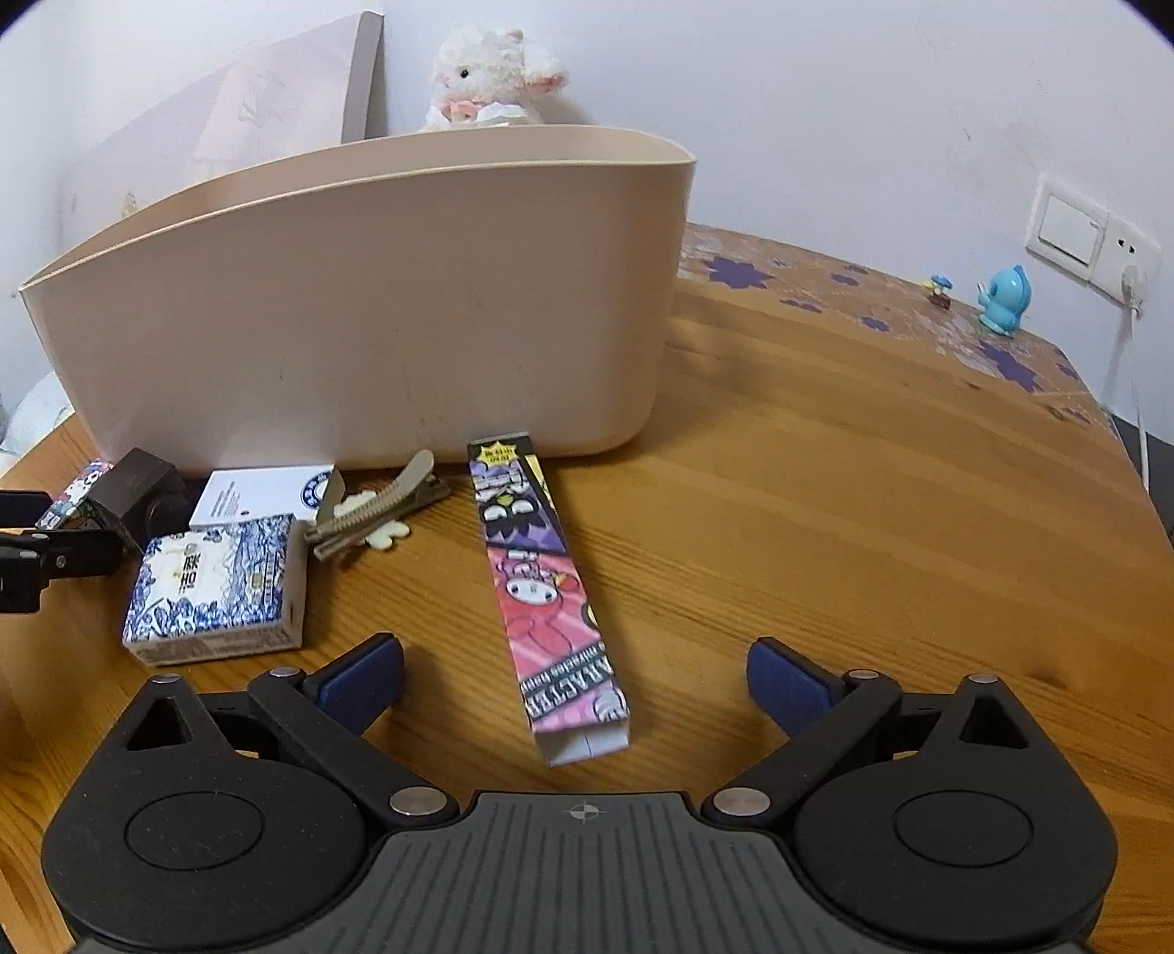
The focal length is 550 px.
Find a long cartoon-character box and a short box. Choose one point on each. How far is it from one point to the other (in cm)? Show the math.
Long cartoon-character box: pixel (577, 707), depth ≈ 12.4 cm
Short box: pixel (218, 591), depth ≈ 14.3 cm
Offset across the image ≈ 11.4 cm
Depth offset = 14.3 − 12.4 = 1.9 cm
Distance = √(offset across the image² + depth offset²) = √(11.4² + 1.9²) = 11.6 cm
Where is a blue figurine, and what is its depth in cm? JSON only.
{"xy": [1004, 296], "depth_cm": 37.2}
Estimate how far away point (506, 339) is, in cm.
17.0
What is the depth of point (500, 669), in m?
0.156
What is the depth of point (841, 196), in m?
0.446
